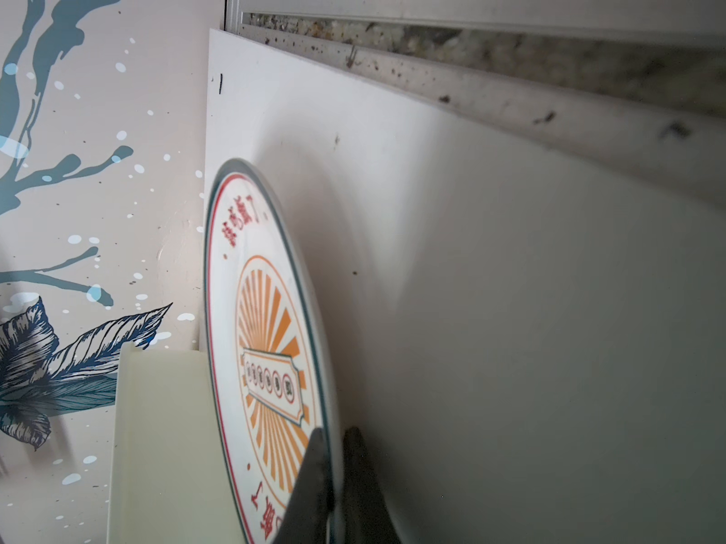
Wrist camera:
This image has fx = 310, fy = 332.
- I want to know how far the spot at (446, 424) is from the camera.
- approximately 6.9 cm
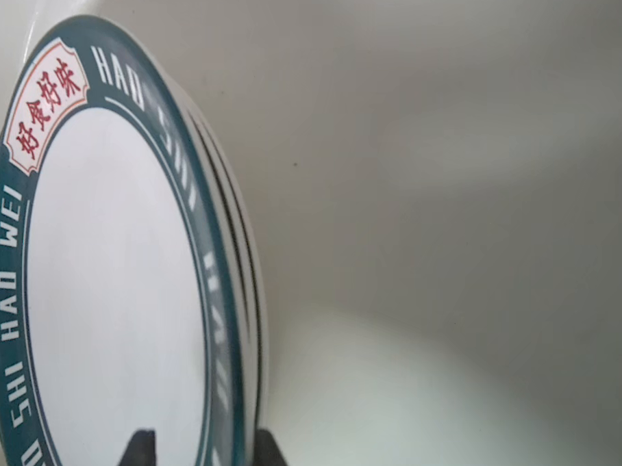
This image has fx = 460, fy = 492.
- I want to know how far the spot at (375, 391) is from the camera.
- approximately 12.3 cm
